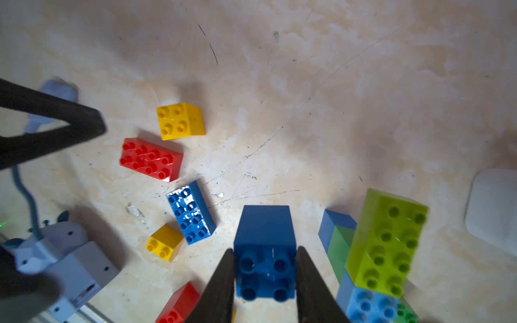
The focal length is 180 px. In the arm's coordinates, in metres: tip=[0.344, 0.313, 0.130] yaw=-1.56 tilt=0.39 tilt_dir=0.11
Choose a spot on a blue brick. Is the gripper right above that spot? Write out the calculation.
Blue brick: pixel (265, 251)
Where the gripper would land: (261, 261)
Error right in the image ≈ 0.002 m
Error up in the image ≈ 0.008 m
Image right, in the arm's axes = (cos(yaw), sin(yaw)) = (cos(-1.56), sin(-1.56)) = (0.011, -1.000)
Image up, in the arm's axes = (-sin(yaw), cos(yaw)) = (1.000, 0.011)
Move = error right × image right + error up × image up = 0.002 × (0.011, -1.000) + 0.008 × (1.000, 0.011) = (0.008, -0.002) m
Goal = tip + move = (0.344, 0.313) + (0.008, -0.002) = (0.352, 0.311) m
Distance to move = √(0.008² + (-0.002)²) = 0.008 m
Lined up (within 0.02 m)? 0.008 < 0.02, so yes
